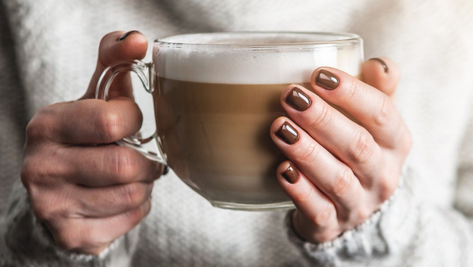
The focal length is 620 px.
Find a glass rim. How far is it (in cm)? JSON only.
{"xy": [300, 45], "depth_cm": 31.3}
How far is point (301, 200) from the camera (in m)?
0.35
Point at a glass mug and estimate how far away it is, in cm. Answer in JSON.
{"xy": [228, 106], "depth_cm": 32.3}
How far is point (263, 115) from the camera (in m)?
0.32
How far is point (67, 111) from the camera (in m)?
0.37
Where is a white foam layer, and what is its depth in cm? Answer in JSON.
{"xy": [252, 63], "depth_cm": 31.5}
